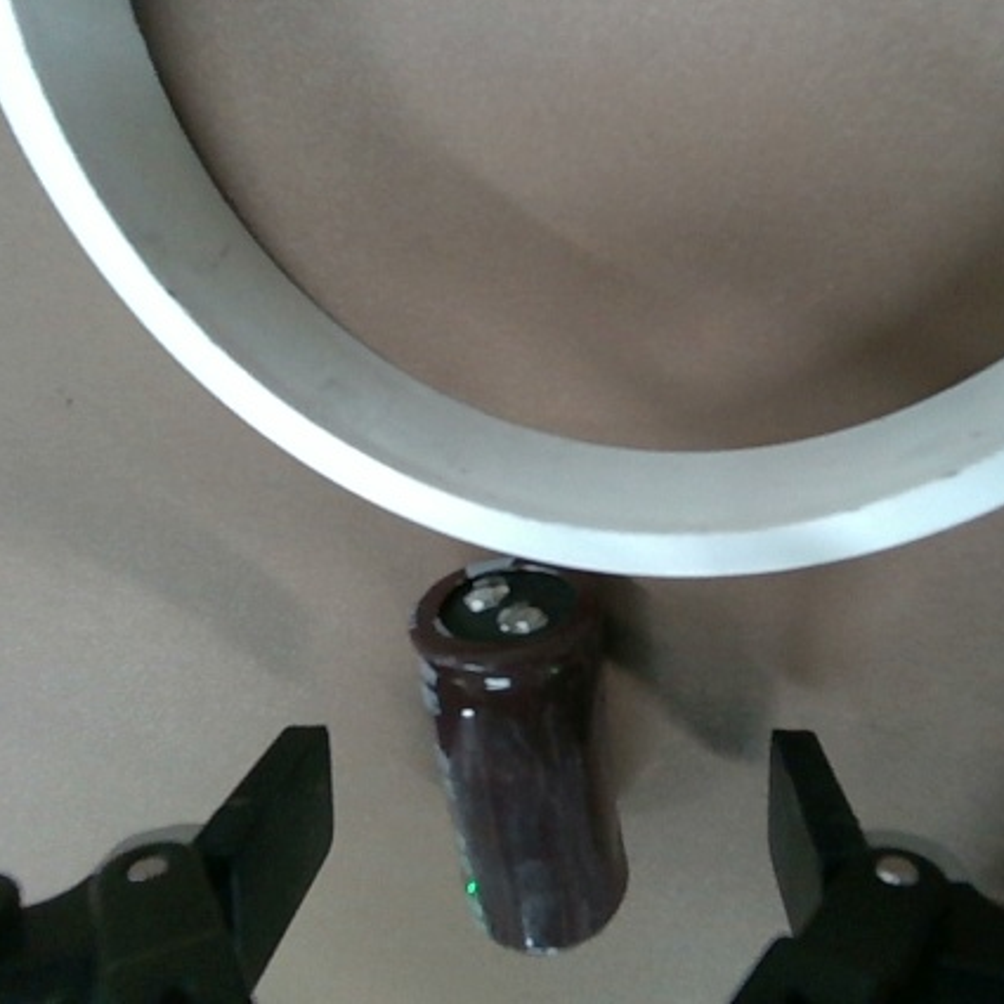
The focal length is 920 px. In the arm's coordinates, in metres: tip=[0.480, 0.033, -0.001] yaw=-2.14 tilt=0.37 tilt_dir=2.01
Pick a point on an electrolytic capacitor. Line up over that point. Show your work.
Electrolytic capacitor: at (520, 750)
Spot straight below the gripper: (547, 793)
Gap right in the picture ~ 0.002 m
Gap up in the picture ~ 0.024 m
Picture right, in the arm's axes = (cos(yaw), sin(yaw)) = (cos(-2.14), sin(-2.14)) = (-0.539, -0.842)
Picture up, in the arm's axes = (-sin(yaw), cos(yaw)) = (0.842, -0.539)
Move = gap right * picture right + gap up * picture up = 0.002 * (-0.539, -0.842) + 0.024 * (0.842, -0.539) = (0.019, -0.015) m
Goal = tip + move = (0.480, 0.033) + (0.019, -0.015) = (0.499, 0.018) m
Distance to move = sqrt(0.019**2 + (-0.015)**2) = 0.024 m
Lined up to begin with (within 0.02 m)? 0.024 >= 0.02, so no
